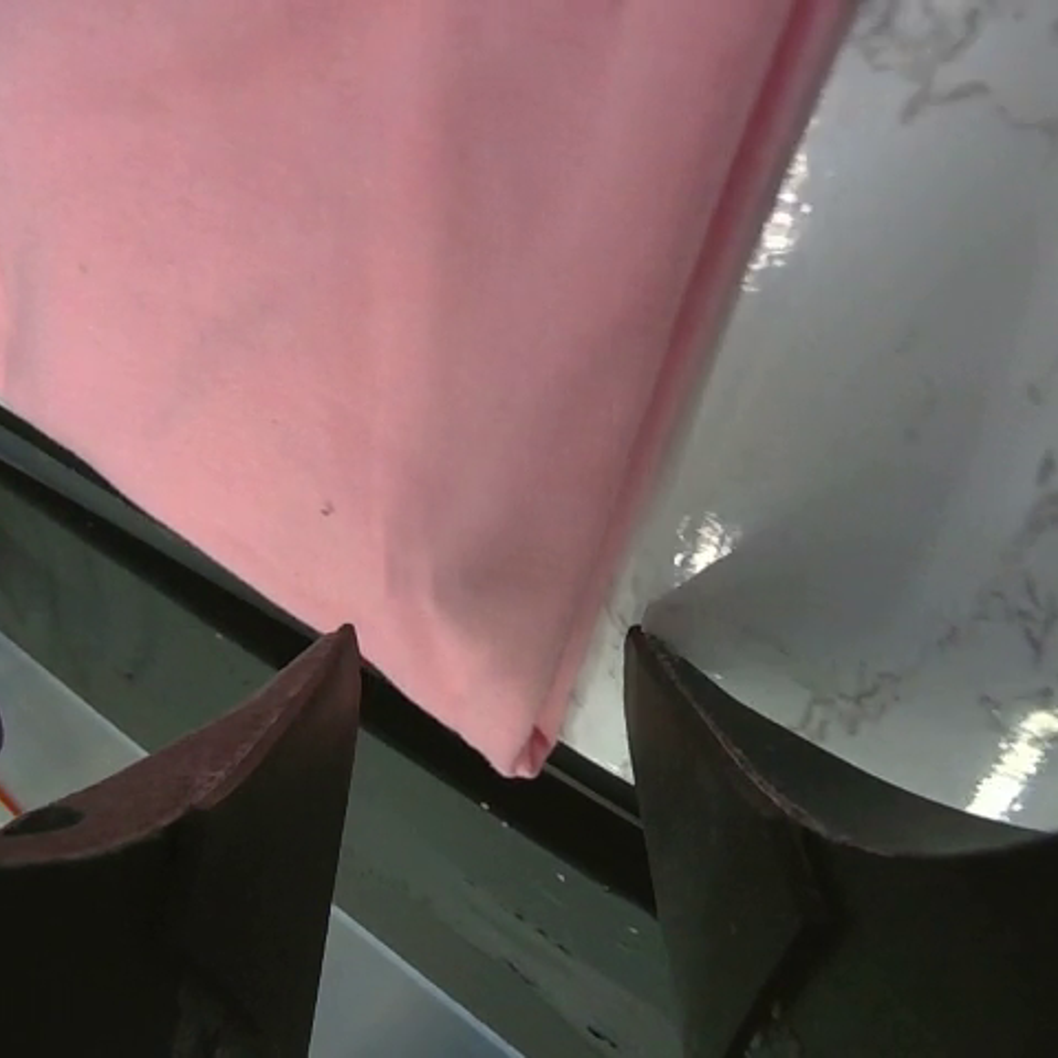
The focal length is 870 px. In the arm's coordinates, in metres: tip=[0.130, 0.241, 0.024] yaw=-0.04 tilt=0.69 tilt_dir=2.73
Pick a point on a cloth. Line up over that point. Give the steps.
Cloth: at (362, 276)
Going straight down, the gripper lands at: (521, 625)
Error right in the image ≈ -0.031 m
Error up in the image ≈ 0.057 m
Image right, in the arm's axes = (cos(yaw), sin(yaw)) = (cos(-0.04), sin(-0.04)) = (0.999, -0.040)
Image up, in the arm's axes = (-sin(yaw), cos(yaw)) = (0.040, 0.999)
Move = error right × image right + error up × image up = -0.031 × (0.999, -0.040) + 0.057 × (0.040, 0.999) = (-0.029, 0.058) m
Target = tip + move = (0.130, 0.241) + (-0.029, 0.058) = (0.101, 0.299) m
Distance to move = √((-0.029)² + 0.058²) = 0.065 m
Lined up to begin with (within 0.02 m)? 0.065 ≥ 0.02, so no
